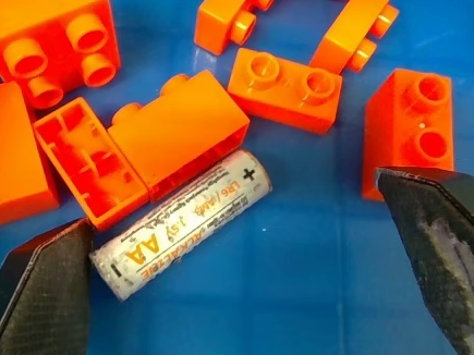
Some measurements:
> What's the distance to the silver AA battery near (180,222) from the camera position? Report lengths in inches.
Close to 4.2 in.
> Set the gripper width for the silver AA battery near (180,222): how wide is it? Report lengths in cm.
Something like 1.4 cm.
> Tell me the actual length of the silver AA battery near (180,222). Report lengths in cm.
It comes to about 5.0 cm.
